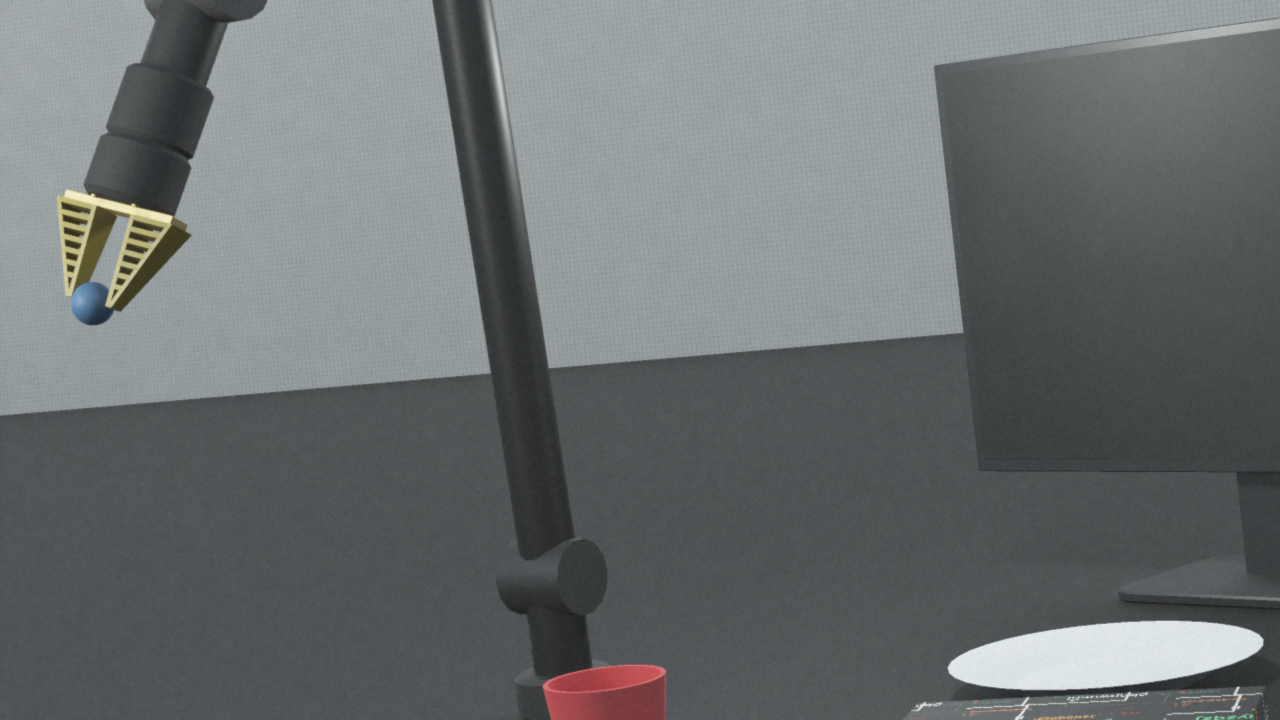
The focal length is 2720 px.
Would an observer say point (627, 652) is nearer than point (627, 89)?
Yes

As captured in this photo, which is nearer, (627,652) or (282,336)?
(627,652)

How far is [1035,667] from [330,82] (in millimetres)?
4019

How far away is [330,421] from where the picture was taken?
5088 millimetres

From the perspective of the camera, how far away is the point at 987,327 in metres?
2.493

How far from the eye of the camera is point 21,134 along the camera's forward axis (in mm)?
6224

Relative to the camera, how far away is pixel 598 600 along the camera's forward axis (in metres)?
2.125

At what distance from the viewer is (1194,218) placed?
91.01 inches

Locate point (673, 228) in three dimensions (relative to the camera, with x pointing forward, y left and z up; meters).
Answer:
(5.597, -0.069, 0.271)

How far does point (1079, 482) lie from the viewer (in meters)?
3.082

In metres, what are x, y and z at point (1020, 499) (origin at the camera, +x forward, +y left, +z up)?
(3.005, -0.421, -0.154)

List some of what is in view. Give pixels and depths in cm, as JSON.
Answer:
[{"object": "ball", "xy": [91, 303], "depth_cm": 178.3}]

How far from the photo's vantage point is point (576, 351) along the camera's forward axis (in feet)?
18.766

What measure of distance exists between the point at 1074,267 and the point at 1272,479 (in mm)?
261

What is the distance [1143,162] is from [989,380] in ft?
0.889

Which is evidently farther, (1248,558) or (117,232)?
(117,232)

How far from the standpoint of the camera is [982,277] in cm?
248.9

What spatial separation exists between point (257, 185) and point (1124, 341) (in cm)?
383.8
